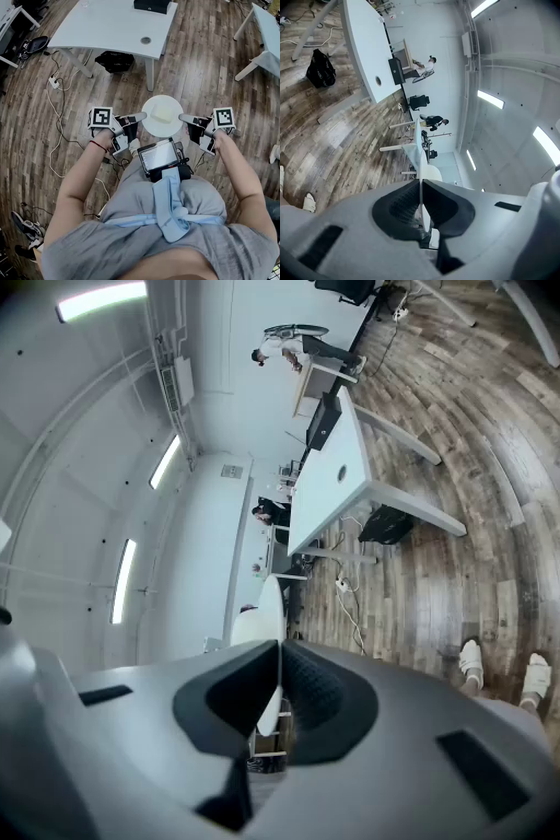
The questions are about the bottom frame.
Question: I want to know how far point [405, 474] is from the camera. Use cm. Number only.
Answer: 96

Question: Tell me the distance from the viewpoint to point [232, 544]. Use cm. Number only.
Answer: 347

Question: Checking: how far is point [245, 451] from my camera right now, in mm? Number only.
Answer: 3918

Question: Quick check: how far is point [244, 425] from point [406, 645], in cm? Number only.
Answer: 463

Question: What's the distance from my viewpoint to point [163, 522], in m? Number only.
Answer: 2.92

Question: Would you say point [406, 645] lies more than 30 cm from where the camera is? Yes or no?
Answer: yes

